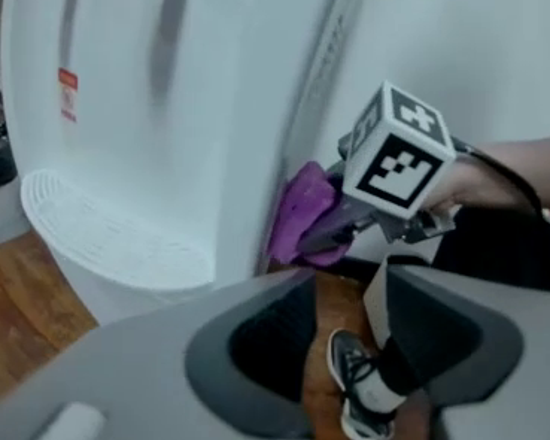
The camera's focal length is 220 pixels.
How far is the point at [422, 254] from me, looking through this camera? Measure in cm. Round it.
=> ~64 centimeters
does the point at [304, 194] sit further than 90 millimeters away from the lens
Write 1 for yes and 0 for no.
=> 1
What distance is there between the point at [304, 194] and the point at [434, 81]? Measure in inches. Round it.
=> ~17 inches
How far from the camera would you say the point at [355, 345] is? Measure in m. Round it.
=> ~0.55 meters
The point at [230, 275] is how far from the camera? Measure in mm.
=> ~169 millimeters
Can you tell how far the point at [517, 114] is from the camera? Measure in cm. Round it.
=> ~30 centimeters
